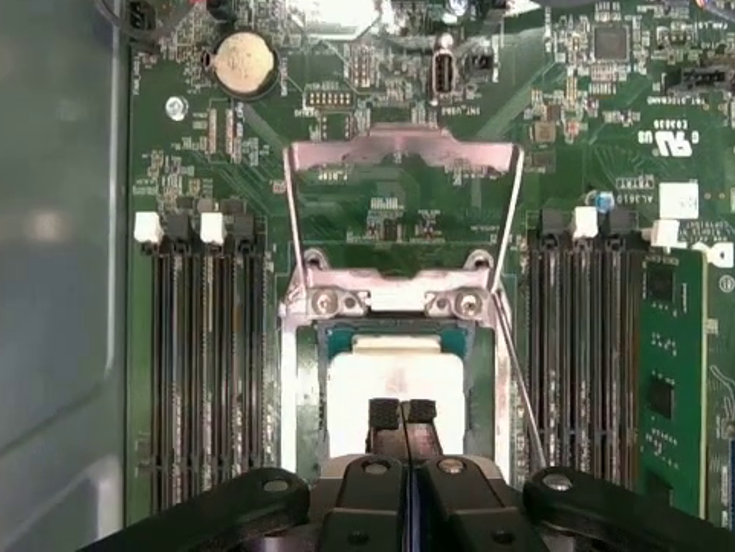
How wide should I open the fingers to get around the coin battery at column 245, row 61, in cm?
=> 2.1
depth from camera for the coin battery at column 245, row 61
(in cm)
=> 19.8
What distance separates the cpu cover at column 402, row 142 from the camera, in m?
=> 0.201
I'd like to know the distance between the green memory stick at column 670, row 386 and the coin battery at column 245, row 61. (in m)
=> 0.164
